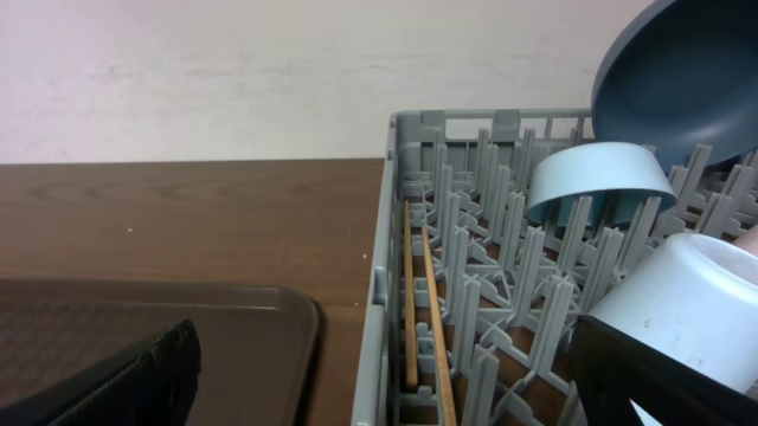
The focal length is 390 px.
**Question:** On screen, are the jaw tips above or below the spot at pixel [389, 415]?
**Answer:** above

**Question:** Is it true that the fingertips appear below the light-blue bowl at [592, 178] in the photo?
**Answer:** yes

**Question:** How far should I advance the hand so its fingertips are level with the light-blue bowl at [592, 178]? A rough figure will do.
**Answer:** 0.21 metres

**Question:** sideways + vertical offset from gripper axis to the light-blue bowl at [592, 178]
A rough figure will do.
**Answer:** right: 0.17 metres and down: 0.03 metres

